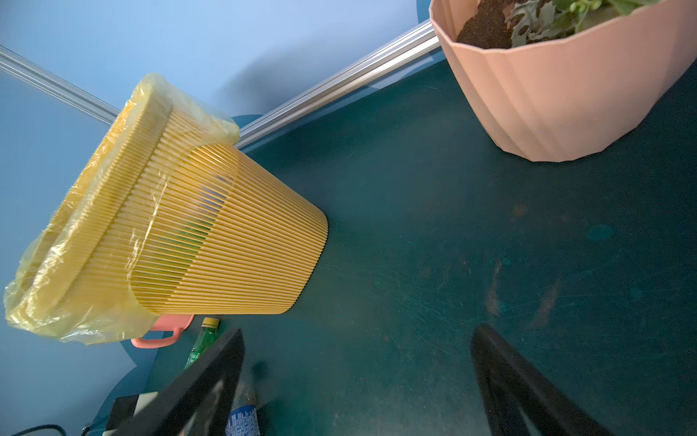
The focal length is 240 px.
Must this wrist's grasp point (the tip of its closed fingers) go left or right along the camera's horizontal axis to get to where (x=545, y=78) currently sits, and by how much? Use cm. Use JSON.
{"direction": "right", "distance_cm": 14.0}

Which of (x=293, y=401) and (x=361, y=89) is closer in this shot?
(x=293, y=401)

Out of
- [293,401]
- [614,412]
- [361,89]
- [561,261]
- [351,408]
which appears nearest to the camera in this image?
[614,412]

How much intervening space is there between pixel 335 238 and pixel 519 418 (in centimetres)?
36.6

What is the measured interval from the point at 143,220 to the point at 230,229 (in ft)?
0.279

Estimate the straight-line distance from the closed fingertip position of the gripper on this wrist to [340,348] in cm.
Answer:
29.6

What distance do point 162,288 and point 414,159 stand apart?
36.9cm

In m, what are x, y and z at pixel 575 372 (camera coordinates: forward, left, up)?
(0.217, -0.199, -0.143)

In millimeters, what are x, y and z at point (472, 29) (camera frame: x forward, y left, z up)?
(271, -134, 176)

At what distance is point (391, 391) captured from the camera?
0.293 metres

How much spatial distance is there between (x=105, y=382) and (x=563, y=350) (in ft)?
2.940

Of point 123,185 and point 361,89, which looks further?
point 361,89

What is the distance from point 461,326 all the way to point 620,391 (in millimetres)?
122

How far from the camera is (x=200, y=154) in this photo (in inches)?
10.32

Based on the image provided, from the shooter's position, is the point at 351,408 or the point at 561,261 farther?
the point at 351,408

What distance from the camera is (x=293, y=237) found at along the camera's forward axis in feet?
1.244

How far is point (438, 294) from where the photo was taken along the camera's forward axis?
0.998ft

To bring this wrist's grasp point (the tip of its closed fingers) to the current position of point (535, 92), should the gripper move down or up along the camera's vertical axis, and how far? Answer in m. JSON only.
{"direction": "up", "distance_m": 0.128}

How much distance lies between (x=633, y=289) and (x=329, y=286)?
0.343 meters

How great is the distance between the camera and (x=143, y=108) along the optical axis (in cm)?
22.3

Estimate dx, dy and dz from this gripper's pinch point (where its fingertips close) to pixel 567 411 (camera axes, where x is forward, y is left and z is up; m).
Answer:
(-0.035, -0.053, 0.003)

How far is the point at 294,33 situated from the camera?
443 millimetres

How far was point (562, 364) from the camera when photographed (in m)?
0.223

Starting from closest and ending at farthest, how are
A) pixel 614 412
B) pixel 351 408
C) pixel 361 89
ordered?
pixel 614 412 < pixel 351 408 < pixel 361 89

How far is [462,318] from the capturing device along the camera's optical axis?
280mm

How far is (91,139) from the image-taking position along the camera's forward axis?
0.622 metres

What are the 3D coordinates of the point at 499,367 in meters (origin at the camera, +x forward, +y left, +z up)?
(0.078, -0.048, -0.050)
